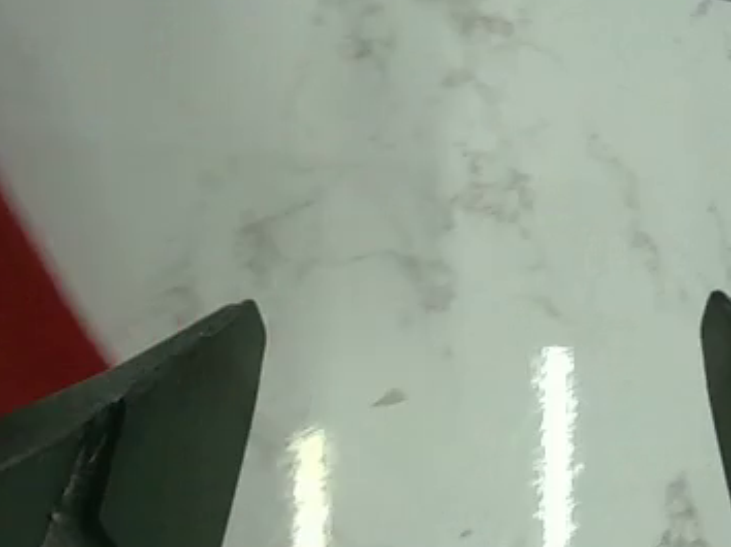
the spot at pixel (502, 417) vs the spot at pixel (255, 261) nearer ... the spot at pixel (255, 261)
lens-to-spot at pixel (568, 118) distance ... 31.9 centimetres
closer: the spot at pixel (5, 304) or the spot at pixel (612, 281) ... the spot at pixel (5, 304)
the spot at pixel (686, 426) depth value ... 35.1 centimetres
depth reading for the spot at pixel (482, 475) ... 30.8 centimetres
